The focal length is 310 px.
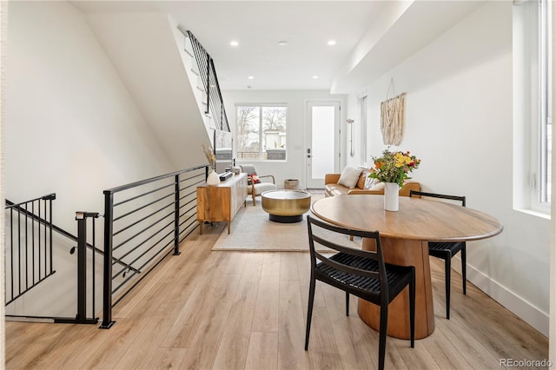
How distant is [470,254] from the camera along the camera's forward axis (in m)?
2.75

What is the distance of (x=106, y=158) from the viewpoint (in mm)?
3955

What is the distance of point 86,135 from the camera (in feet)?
11.8

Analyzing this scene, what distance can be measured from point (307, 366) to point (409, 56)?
13.0ft

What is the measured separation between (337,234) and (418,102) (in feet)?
6.35

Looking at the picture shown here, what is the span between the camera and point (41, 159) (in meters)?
2.95

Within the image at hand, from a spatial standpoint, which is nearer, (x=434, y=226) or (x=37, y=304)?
(x=434, y=226)

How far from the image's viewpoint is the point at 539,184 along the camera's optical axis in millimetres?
2154

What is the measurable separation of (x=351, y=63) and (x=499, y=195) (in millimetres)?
3391

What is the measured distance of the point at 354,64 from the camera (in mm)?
4797

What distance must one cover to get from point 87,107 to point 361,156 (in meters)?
5.22

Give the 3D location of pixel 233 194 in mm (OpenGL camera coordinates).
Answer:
(-596, -133, -4172)

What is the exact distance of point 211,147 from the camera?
496cm

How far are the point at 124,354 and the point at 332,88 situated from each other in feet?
21.2

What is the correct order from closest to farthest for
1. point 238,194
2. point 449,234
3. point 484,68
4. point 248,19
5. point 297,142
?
point 449,234 → point 484,68 → point 248,19 → point 238,194 → point 297,142

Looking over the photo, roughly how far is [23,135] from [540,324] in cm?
416

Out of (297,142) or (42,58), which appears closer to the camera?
(42,58)

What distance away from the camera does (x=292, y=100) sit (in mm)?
8156

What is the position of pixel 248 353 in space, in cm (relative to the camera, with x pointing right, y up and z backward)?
(-17, -93, -173)

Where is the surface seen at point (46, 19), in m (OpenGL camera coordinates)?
(-2.21, 1.58, -2.99)

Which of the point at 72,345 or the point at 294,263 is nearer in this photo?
the point at 72,345

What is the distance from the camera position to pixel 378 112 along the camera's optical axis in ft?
18.4

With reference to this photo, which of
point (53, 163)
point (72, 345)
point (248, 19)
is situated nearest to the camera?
point (72, 345)
